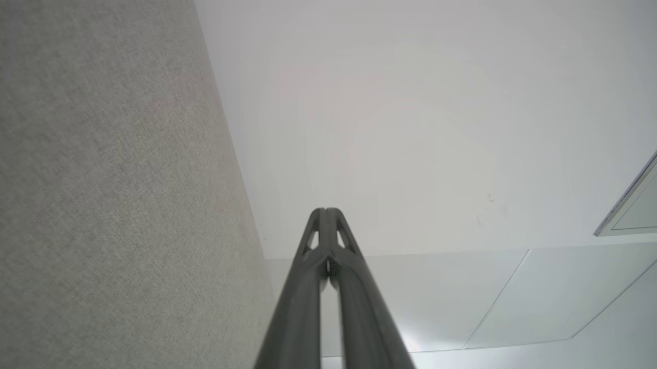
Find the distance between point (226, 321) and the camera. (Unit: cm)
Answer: About 31.3 cm
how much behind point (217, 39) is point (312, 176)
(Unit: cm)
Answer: About 15.6 cm
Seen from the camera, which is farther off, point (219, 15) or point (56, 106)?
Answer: Point (219, 15)
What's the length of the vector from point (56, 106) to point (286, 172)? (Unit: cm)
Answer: About 50.6 cm
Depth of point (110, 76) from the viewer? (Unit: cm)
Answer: About 16.4 cm
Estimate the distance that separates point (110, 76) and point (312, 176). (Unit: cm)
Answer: About 48.3 cm
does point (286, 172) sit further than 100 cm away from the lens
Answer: No
